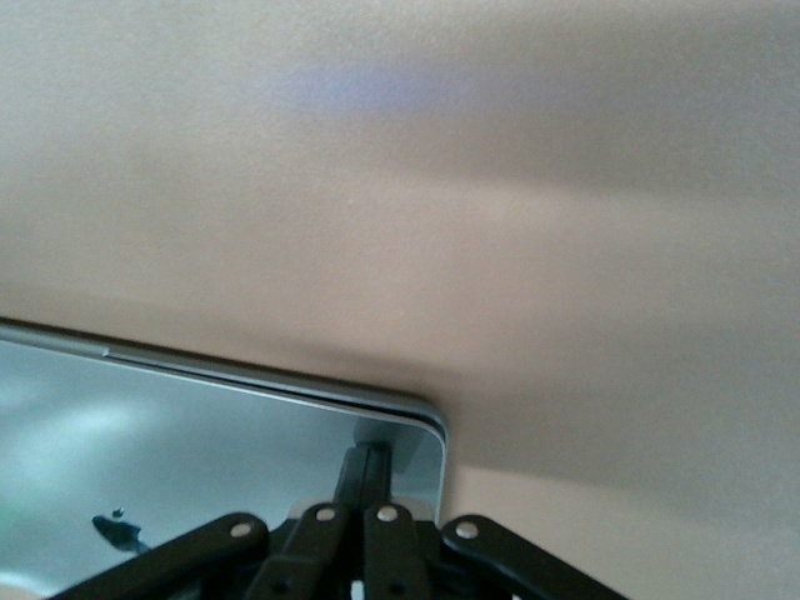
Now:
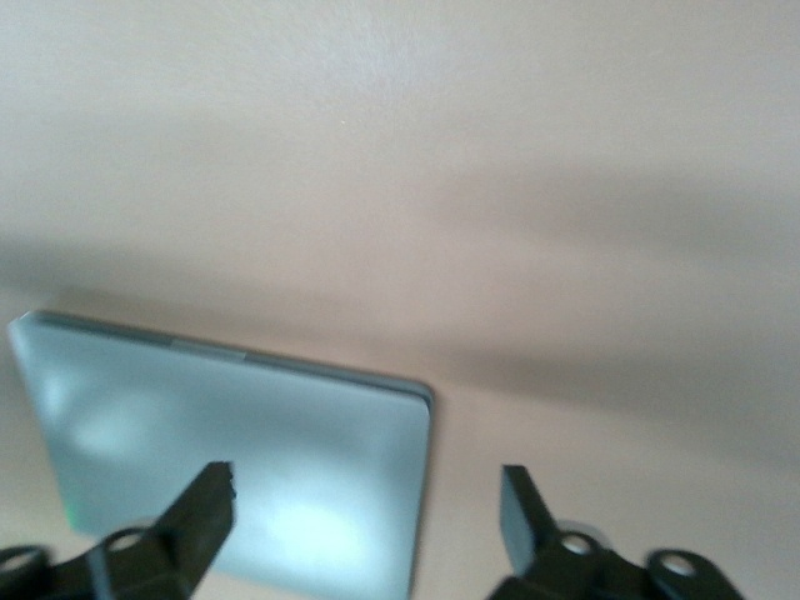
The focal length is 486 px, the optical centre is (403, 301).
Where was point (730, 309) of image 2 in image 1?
out of view
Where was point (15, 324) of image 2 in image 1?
out of view
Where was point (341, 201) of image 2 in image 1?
[225, 23]
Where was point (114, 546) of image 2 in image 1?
on the gripper
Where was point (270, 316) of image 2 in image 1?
[139, 283]
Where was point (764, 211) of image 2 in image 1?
out of view
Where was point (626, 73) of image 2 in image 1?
out of view
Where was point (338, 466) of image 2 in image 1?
hidden
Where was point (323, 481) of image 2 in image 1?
hidden
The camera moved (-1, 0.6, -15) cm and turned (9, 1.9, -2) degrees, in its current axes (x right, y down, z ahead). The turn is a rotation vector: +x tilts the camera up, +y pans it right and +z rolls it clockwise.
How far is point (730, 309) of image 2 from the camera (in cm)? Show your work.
Same point in image 1: out of view, so can't triangulate
Depth by eye ~ 25.1 cm
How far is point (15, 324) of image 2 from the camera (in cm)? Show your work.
Same point in image 1: out of view, so can't triangulate
Depth by eye ~ 34.1 cm
